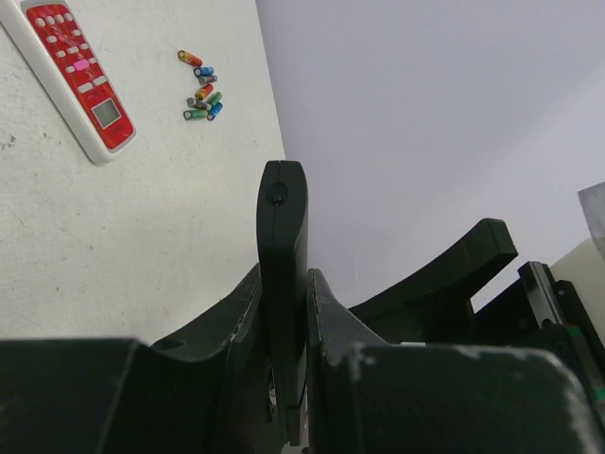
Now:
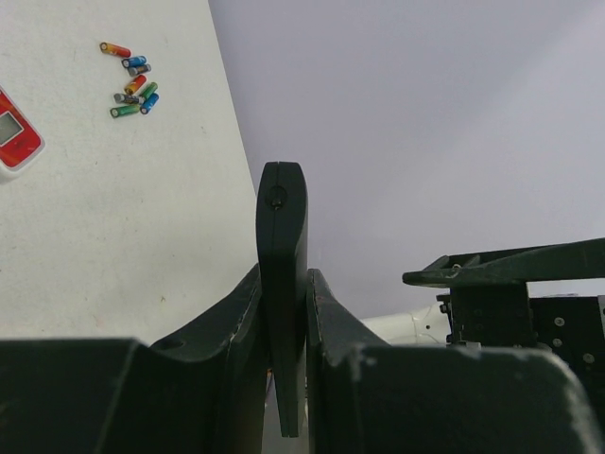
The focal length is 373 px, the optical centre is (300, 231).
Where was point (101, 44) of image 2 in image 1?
[179, 52]
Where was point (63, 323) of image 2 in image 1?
[139, 310]
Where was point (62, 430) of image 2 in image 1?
on the gripper
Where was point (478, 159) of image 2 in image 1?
[524, 183]
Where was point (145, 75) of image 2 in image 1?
[212, 84]
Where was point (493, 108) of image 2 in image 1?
[539, 133]
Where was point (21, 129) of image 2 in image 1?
[119, 115]
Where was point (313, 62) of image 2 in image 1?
[358, 86]
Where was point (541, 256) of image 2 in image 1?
moved
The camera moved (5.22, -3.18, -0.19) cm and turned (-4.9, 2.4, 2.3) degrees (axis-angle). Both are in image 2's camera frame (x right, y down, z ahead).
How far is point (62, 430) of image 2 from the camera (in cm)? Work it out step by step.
Match in image 1: it moves with the camera, so can't triangulate
Estimated depth ≈ 3.0 cm
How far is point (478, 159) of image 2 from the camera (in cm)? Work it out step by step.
Match in image 1: (524, 183)
Lens distortion: small
Without the rotation = (524, 183) rotated by (4.9, -2.4, -2.3) degrees = (504, 143)
Disparity in x = 504 − 478 = 26 px
Pixels from centre = 504 − 300 = 204 px
Depth = (focal length × move right − pixels from centre × move ahead) / disparity = (373 × 5.22 − 204 × (-0.19)) / 26 = (1947.06 − (-38.76)) / 26 = 1985.82 / 26 = 76.4 cm
